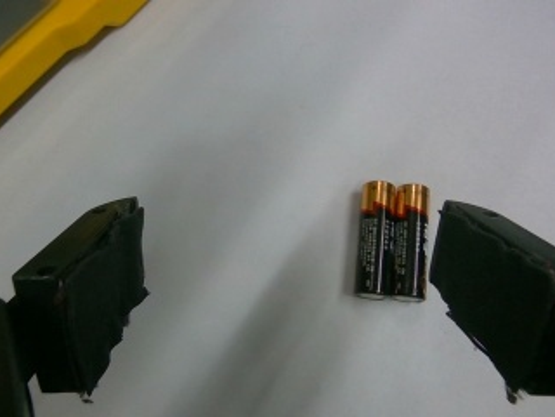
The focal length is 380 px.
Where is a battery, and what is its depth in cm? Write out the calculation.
Position in the image: (373, 270)
Opposite edges: (374, 298), (376, 181)
Size in pixels = sqrt((376 - 374)^2 + (298 - 181)^2) = 117 px
Actual size: about 4.9 cm
Depth = focal length * actual size / size in pixels = 380 * 4.9 / 117 = 15.9 cm
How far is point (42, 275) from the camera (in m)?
0.07
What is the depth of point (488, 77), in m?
0.20
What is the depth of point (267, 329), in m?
0.15
